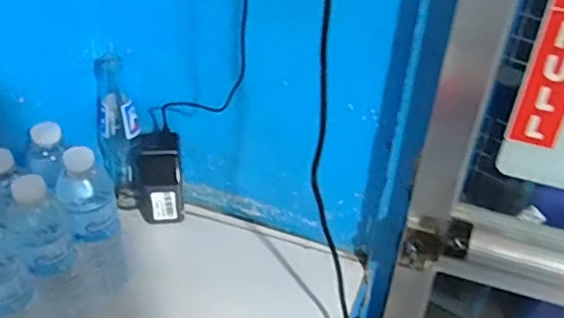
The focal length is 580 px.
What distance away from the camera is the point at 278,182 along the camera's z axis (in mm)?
802

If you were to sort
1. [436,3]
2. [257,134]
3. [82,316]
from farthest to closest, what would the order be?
[257,134], [82,316], [436,3]

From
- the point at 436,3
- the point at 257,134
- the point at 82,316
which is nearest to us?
the point at 436,3

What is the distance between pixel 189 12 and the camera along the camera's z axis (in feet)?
2.30

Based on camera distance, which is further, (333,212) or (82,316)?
(333,212)

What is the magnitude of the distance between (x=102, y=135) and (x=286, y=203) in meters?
0.26

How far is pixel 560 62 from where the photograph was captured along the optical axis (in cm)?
52.7

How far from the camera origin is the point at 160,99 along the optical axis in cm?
77.0

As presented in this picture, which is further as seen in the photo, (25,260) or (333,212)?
(333,212)

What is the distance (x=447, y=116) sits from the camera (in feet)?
3.12

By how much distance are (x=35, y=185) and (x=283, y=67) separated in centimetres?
30.0

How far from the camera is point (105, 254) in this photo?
727mm

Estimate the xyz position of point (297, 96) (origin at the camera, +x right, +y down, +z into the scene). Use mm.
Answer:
(20, -76, 714)

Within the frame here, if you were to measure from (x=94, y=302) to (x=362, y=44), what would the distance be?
0.43 meters

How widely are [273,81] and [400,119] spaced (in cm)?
16.5

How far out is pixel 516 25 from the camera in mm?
532

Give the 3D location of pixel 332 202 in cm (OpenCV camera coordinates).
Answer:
(7.0, 6.0, 78.4)

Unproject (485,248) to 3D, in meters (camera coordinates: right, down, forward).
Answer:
(0.215, 0.094, 0.593)

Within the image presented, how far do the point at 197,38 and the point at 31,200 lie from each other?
0.27 m

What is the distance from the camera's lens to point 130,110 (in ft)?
2.57

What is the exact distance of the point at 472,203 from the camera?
0.65 m

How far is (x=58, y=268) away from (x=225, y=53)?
308mm

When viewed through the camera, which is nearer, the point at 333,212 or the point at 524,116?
the point at 524,116
